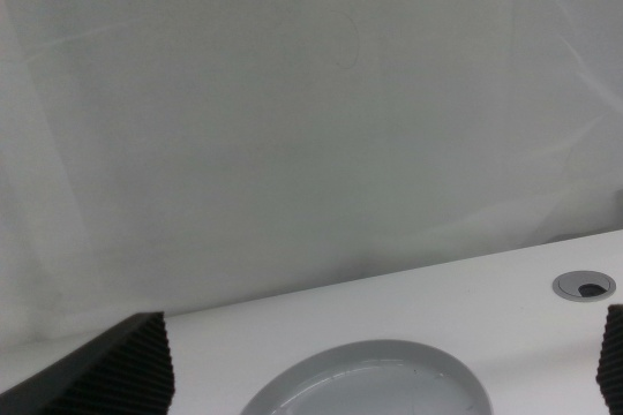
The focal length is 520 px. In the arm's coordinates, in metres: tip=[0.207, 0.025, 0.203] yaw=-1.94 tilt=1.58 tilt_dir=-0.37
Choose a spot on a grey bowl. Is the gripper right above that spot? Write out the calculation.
Grey bowl: at (368, 386)
Going straight down, the gripper lands: below the picture
Offset right in the picture ≈ -0.033 m
Offset up in the picture ≈ 0.243 m
Picture right, in the arm's axes = (cos(yaw), sin(yaw)) = (cos(-1.94), sin(-1.94)) = (-0.361, -0.933)
Picture up, in the arm's axes = (-sin(yaw), cos(yaw)) = (0.933, -0.361)
Move = offset right × picture right + offset up × picture up = -0.033 × (-0.361, -0.933) + 0.243 × (0.933, -0.361) = (0.239, -0.057) m
Target = tip + move = (0.207, 0.025) + (0.239, -0.057) = (0.446, -0.032) m
Distance to move = √(0.239² + (-0.057)²) = 0.246 m
Lined up (within 0.02 m)? 0.246 ≥ 0.02, so no
